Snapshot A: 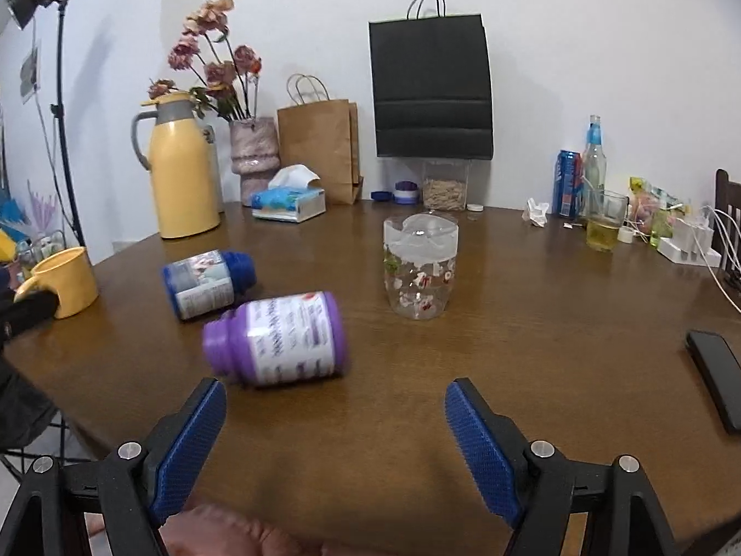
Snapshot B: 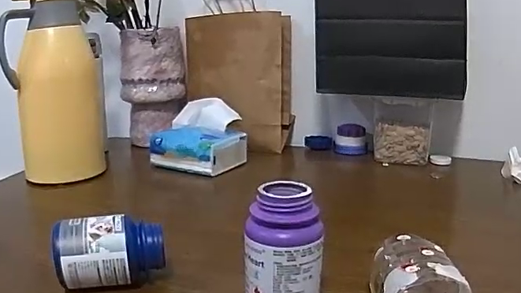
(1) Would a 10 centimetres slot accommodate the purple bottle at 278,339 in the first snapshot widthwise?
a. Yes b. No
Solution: a
